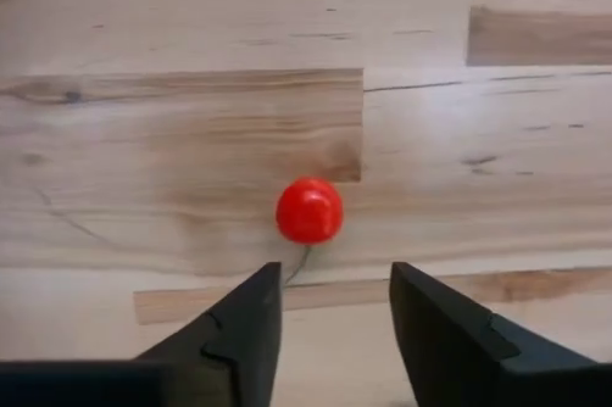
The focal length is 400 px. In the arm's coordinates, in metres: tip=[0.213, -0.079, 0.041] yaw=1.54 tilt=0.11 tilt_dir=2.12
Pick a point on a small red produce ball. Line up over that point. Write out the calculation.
Small red produce ball: pixel (309, 216)
Where the gripper would land: (325, 236)
Gap right in the image ≈ -0.006 m
Gap up in the image ≈ 0.008 m
Image right, in the arm's axes = (cos(yaw), sin(yaw)) = (cos(1.54), sin(1.54)) = (0.031, 1.000)
Image up, in the arm's axes = (-sin(yaw), cos(yaw)) = (-1.000, 0.031)
Move = gap right · image right + gap up · image up = -0.006 · (0.031, 1.000) + 0.008 · (-1.000, 0.031) = (-0.008, -0.006) m
Target = tip + move = (0.213, -0.079) + (-0.008, -0.006) = (0.205, -0.085) m
Length of the move = √((-0.008)² + (-0.006)²) = 0.010 m
Lined up before the move (within 0.02 m)? 0.010 < 0.02, so yes
